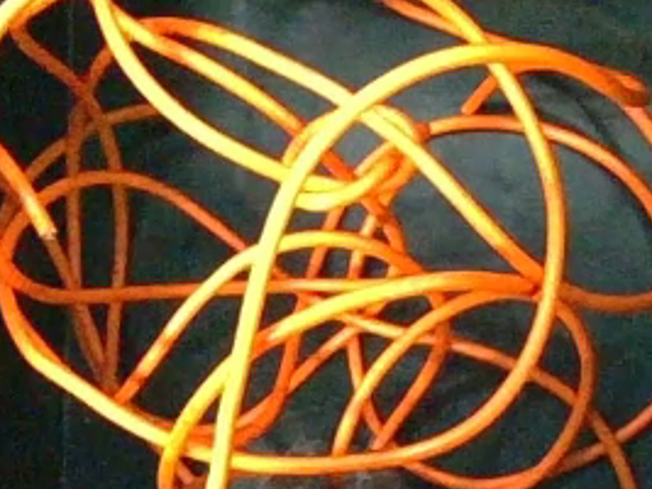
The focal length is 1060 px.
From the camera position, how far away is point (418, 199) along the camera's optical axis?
6.23 inches

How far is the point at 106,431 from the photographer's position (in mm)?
164

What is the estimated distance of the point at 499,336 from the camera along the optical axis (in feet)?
0.498

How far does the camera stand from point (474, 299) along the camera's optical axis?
144mm

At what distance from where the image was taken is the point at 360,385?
5.97 inches

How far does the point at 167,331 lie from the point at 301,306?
2.1 cm

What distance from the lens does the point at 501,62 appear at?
0.135 meters

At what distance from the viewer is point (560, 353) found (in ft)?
0.491

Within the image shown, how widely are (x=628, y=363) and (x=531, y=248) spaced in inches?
0.86

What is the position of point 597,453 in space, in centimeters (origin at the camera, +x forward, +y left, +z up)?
(14.5, -3.8, -2.9)

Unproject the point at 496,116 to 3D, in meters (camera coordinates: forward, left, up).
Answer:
(0.157, -0.025, 0.019)

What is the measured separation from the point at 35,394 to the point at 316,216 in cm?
5.0

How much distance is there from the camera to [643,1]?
158 mm

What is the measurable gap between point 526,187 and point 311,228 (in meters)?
0.032

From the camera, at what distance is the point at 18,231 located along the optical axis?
15.0 centimetres

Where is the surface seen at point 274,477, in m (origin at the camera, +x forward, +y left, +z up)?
(0.130, 0.006, -0.029)

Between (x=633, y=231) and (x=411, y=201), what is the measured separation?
0.033 meters

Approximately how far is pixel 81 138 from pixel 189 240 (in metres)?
0.023
